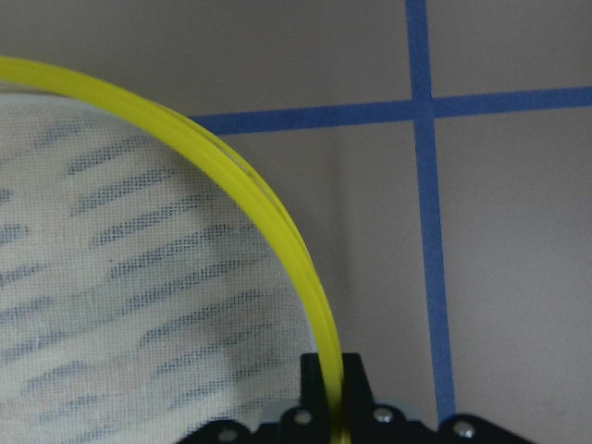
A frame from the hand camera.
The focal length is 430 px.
- Quick one: depth of the spot at pixel (491, 149) in metres?
- 0.211 metres
- Tell me if the spot at pixel (334, 415) is beyond 0.09 metres from the camera. Answer yes or no.
- Yes
- dist the spot at pixel (445, 342) to the spot at pixel (307, 421) in metres?
- 0.129 metres
- Is the spot at pixel (445, 342) at a shallower depth than the spot at pixel (83, 213)? Answer yes or no.
- No
- Which one's nearer, the spot at pixel (467, 178) or the spot at pixel (307, 421)?
- The spot at pixel (307, 421)
